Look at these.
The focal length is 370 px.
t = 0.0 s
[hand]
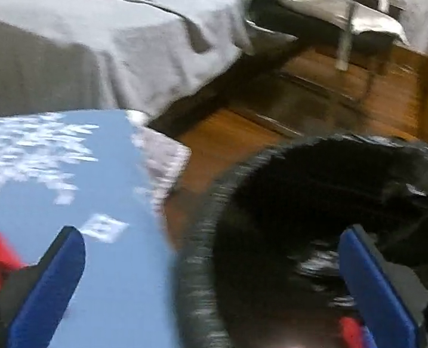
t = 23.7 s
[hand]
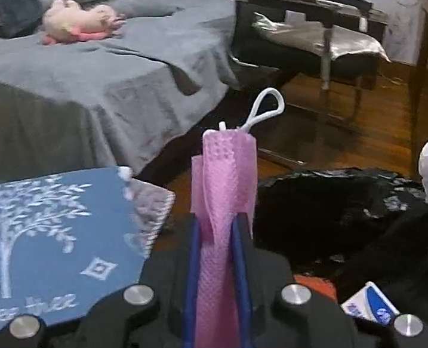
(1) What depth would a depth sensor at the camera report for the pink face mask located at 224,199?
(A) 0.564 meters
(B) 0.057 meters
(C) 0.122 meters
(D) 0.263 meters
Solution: C
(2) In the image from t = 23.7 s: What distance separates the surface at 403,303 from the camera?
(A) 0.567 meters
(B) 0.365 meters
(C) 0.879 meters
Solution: B
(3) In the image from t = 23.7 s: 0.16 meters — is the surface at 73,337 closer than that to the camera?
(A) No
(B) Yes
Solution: B
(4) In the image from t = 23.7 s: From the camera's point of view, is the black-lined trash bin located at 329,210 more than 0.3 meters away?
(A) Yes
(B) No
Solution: A
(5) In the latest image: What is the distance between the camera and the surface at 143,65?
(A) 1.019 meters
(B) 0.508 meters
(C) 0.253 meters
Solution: A
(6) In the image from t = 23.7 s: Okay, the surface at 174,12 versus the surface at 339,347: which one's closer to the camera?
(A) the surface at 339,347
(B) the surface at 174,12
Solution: A
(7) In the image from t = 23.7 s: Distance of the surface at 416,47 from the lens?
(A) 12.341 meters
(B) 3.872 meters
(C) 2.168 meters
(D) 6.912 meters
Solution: C
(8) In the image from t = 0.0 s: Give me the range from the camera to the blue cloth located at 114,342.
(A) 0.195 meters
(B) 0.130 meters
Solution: A
